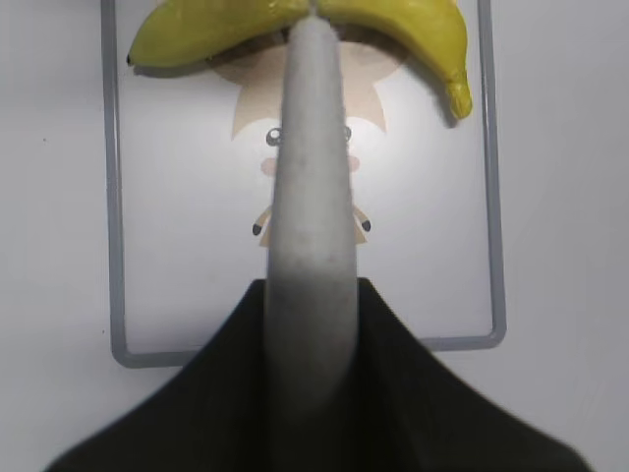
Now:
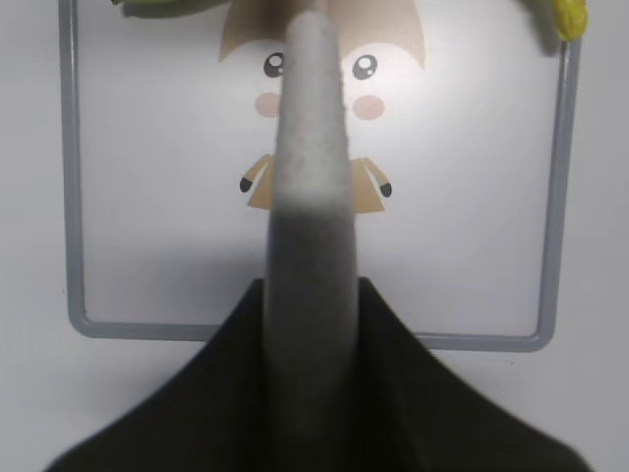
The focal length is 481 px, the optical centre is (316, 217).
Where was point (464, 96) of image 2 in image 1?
[417, 152]
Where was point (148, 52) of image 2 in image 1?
[175, 133]
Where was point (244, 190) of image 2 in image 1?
[256, 234]
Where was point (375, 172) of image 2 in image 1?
[357, 213]
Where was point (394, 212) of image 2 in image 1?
[375, 244]
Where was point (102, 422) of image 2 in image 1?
hidden
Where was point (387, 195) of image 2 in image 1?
[368, 230]
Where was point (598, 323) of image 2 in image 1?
[537, 318]
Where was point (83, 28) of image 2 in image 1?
[122, 117]
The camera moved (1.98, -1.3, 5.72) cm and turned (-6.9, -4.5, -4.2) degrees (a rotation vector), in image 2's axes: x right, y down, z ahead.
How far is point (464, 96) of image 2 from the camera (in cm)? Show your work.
In image 1: (417, 152)
Lens distortion: small
Corrected for the turn = (417, 152) rotated by (6.9, 4.5, 4.2) degrees = (467, 99)
Disparity in x = 467 - 464 = 3 px, too small to triangulate
Depth by eye ≈ 20.5 cm
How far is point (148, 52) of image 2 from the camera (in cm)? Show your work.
In image 1: (175, 133)
Lens distortion: small
Corrected for the turn = (175, 133) rotated by (6.9, 4.5, 4.2) degrees = (220, 65)
Disparity in x = 220 - 148 = 72 px
Pixels from centre = 220 - 316 = -96 px
Depth = (focal length * move right - pixels from centre * move ahead) / disparity = (481 * 1.98 - (-96) * 5.72) / 72 = (952.38 - (-549.12)) / 72 = 1501.5 / 72 = 20.9 cm
